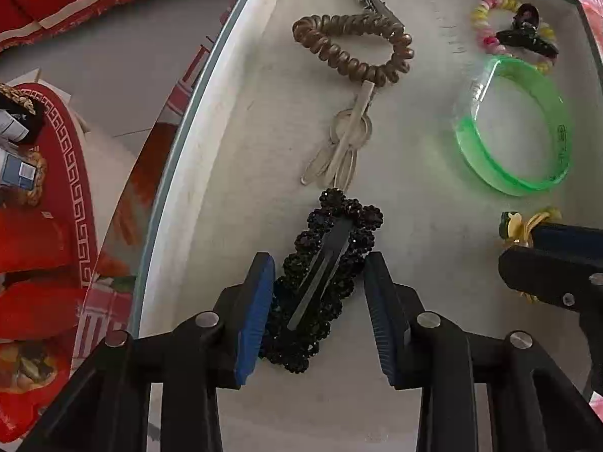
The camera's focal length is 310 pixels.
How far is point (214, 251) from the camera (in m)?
0.13
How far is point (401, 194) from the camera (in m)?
0.14
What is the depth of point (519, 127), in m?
0.14
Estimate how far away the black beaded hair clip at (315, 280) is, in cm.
12.7
